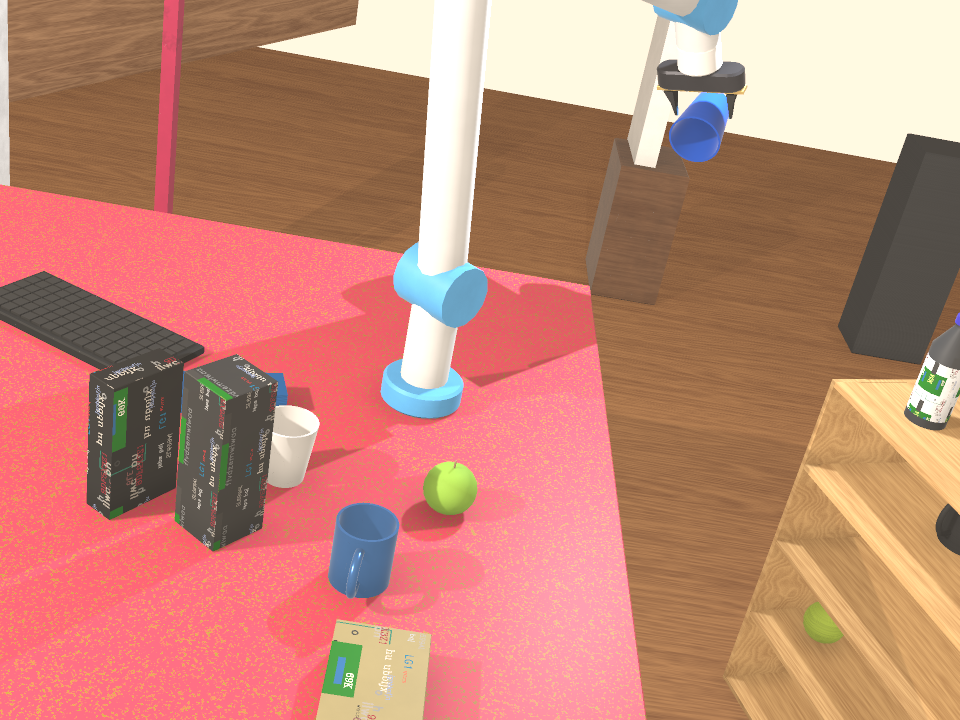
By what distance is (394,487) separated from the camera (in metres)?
1.452

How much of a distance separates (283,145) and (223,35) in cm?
111.6

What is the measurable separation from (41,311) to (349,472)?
513 mm

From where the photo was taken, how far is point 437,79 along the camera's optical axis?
1380 millimetres

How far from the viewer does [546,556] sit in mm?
1387

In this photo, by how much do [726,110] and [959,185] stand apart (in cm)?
196.3

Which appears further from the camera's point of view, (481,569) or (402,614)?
(481,569)

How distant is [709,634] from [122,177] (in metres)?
2.538

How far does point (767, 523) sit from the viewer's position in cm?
287.1

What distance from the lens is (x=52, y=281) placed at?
5.619 ft

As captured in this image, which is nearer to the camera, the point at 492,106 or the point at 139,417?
the point at 139,417

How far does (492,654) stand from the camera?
1228 millimetres

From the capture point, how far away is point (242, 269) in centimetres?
189.0

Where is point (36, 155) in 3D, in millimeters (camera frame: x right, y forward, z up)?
(-1489, 4022, 687)

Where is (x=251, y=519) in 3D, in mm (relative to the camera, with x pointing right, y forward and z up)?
(-251, 1316, -175)

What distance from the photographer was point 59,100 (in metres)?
4.513

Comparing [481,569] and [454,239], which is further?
[454,239]

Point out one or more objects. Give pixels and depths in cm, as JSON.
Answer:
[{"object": "cup", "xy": [291, 448], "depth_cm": 137.6}, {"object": "box", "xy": [224, 450], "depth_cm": 123.0}]
